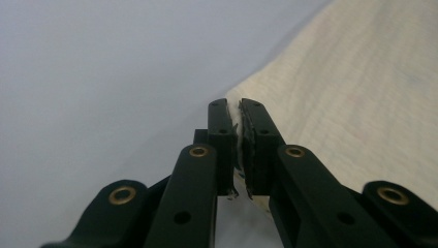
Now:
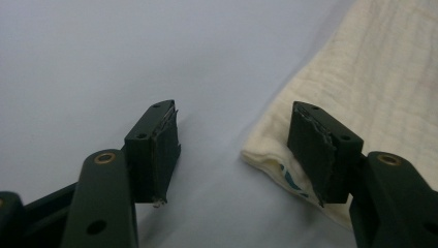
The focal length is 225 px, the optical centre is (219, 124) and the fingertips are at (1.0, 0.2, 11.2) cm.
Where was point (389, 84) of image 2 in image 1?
[324, 95]
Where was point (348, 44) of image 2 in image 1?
[293, 57]
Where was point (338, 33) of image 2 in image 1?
[288, 47]
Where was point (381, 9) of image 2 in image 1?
[331, 30]
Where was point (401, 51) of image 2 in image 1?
[339, 71]
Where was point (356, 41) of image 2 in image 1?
[301, 56]
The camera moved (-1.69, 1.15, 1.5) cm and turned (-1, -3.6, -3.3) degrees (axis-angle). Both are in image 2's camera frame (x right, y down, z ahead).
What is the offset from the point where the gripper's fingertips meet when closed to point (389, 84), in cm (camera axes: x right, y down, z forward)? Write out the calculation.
Match in image 1: (324, 95)
Lens distortion: small
With the camera's turn undone = (324, 95) rotated by (1, 3.6, 3.3) degrees = (344, 97)
Disparity in x = 344 - 389 = -45 px
Pixels from centre = 344 - 219 = 125 px
Depth = (focal length × move right - pixels from centre × move ahead) / disparity = (225 × (-1.69) - 125 × 1.5) / (-45) = (-380.25 - 187.5) / (-45) = -567.75 / (-45) = 12.6 cm
Right of the camera ≈ 9.7 cm
Down from the camera ≈ -2.3 cm
From the fingertips = (right, down, depth) - fingertips = (9.7, -2.3, 12.6) - (1.0, 0.2, 11.2) = (8.7, -2.5, 1.4) cm
If I closed now, would that point be between the fingertips? no
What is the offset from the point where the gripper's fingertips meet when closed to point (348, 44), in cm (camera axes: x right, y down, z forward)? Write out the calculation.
Match in image 1: (293, 57)
Lens distortion: small
With the camera's turn undone = (293, 57) rotated by (1, 3.6, 3.3) degrees = (313, 56)
Disparity in x = 313 - 348 = -35 px
Pixels from centre = 313 - 219 = 94 px
Depth = (focal length × move right - pixels from centre × move ahead) / disparity = (225 × (-1.69) - 94 × 1.5) / (-35) = (-380.25 - 141) / (-35) = -521.25 / (-35) = 14.9 cm
Right of the camera ≈ 8.7 cm
Down from the camera ≈ -5.3 cm
From the fingertips = (right, down, depth) - fingertips = (8.7, -5.3, 14.9) - (1.0, 0.2, 11.2) = (7.7, -5.5, 3.7) cm
If I closed now, would that point be between the fingertips? no
